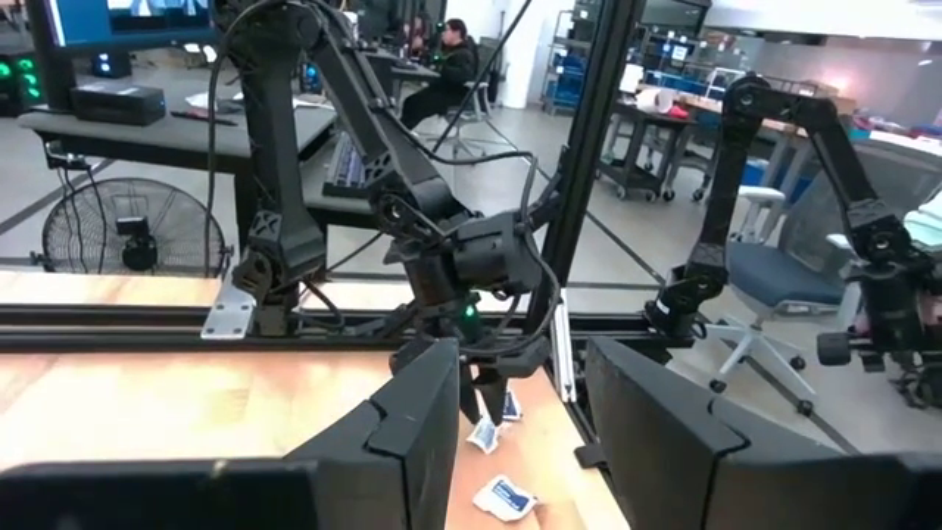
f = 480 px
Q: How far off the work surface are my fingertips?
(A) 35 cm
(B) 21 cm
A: A
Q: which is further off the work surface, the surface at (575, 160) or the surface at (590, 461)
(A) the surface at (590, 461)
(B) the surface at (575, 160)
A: B
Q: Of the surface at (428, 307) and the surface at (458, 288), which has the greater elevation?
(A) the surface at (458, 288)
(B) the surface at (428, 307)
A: A
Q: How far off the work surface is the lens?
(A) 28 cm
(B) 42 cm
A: B
